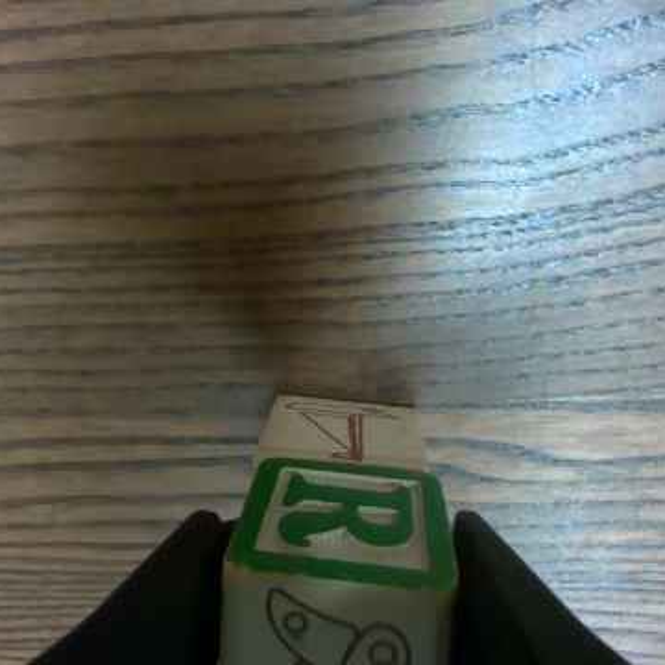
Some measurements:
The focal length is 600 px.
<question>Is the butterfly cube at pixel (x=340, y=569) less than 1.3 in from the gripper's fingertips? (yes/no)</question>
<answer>yes</answer>
